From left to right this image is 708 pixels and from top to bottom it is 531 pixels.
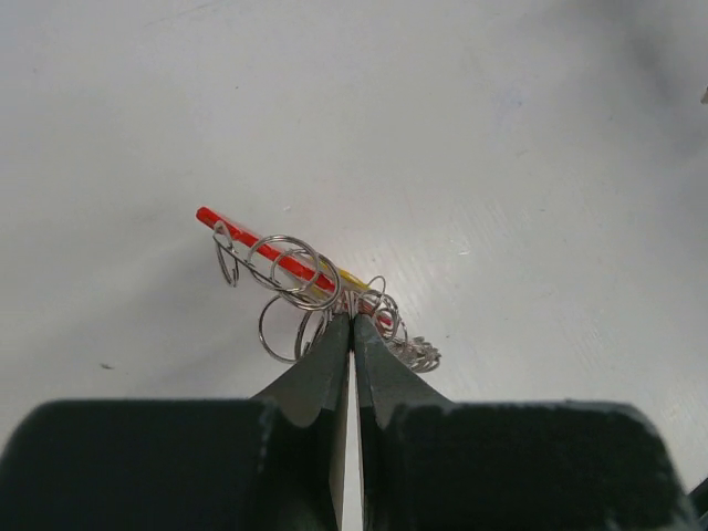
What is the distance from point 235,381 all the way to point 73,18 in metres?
0.234

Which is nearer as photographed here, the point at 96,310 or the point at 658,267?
the point at 96,310

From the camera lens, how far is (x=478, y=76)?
1.005 feet

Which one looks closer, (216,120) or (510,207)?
(216,120)

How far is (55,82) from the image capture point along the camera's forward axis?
247 mm

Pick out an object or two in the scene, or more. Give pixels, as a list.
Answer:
- keyring (297, 272)

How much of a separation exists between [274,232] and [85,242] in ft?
0.344

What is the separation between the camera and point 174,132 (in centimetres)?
25.8

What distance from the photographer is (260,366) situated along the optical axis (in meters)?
0.252

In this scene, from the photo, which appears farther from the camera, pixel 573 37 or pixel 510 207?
pixel 573 37

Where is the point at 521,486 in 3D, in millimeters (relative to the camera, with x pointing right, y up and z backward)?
(12, -15, -30)

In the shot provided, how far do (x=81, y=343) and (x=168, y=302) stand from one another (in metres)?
0.050

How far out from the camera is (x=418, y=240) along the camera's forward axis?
28.2 cm

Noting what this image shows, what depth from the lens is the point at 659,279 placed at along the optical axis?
1.041 ft

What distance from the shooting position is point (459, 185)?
293 mm

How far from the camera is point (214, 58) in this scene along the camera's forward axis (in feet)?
0.880

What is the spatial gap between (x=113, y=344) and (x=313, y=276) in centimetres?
15.1

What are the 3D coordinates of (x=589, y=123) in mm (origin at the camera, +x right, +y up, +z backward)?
(174, 111, -321)
